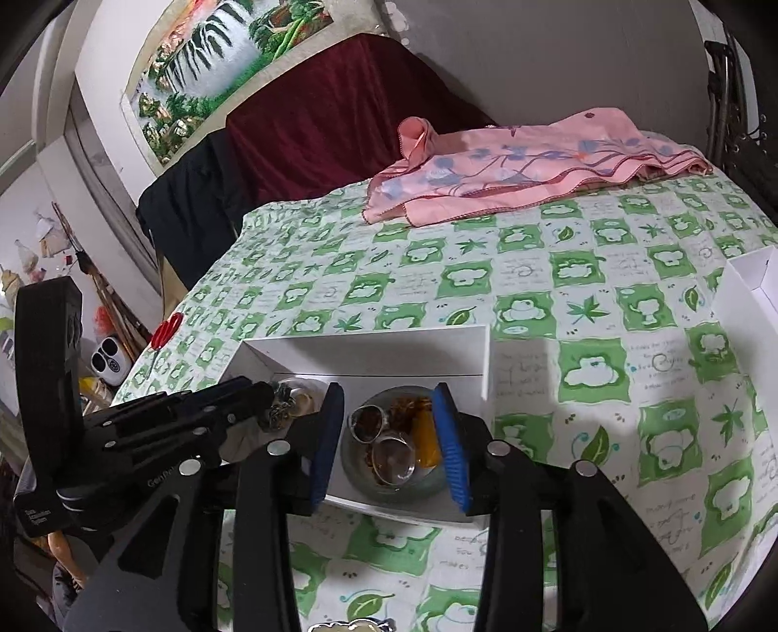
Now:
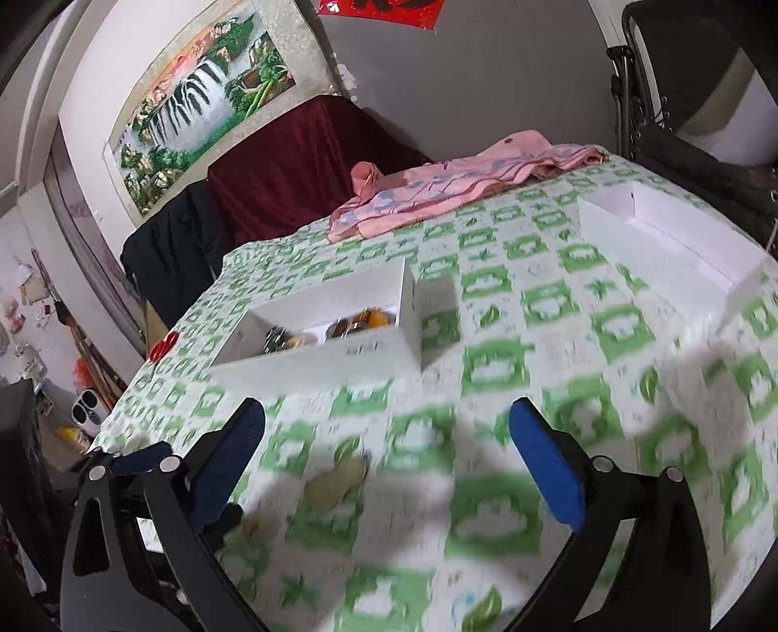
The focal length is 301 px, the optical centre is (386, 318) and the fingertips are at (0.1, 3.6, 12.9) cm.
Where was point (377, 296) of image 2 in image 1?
[430, 364]
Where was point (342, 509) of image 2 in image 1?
out of view
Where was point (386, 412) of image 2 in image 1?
[422, 578]
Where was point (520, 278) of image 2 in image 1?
[640, 376]
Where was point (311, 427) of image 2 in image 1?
[319, 561]
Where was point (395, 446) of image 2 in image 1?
[427, 626]
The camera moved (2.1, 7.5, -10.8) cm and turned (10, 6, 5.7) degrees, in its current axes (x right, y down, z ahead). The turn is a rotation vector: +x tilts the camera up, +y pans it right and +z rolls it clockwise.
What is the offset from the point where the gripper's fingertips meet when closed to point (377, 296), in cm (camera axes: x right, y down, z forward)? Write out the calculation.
In image 1: (430, 364)
Lens distortion: small
Corrected for the turn = (430, 364) rotated by (-10, -6, -5.7) degrees = (406, 416)
Shift in y = 416 − 296 = 120 px
Pixels from centre = 416 − 318 = 98 px
Depth = (focal length × move down − pixels from centre × move ahead) / shift = (301 × 7.5 − 98 × (-10.8)) / 120 = (2257.5 − (-1058.4)) / 120 = 3315.9 / 120 = 27.6 cm
Right of the camera = (x − centre x) × depth / focal length = (377 − 386) × 27.6 / 301 = -0.8 cm
Down from the camera = (y − centre y) × depth / focal length = (296 − 318) × 27.6 / 301 = -2.0 cm
From the fingertips = (right, down, depth) − fingertips = (-0.8, -2.0, 27.6) − (0.1, 3.6, 12.9) = (-0.9, -5.6, 14.7) cm
Would the fingertips close on that exact spot? no
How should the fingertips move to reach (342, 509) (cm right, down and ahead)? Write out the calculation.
In image 1: out of view, so can't triangulate
Depth by eye ≈ 14.1 cm
Right of the camera ≈ -2.5 cm
Down from the camera ≈ 10.7 cm
From the fingertips = (right, down, depth) − fingertips = (-2.5, 10.7, 14.1) − (0.1, 3.6, 12.9) = (-2.6, 7.1, 1.2) cm
Would the fingertips close on that exact spot? no
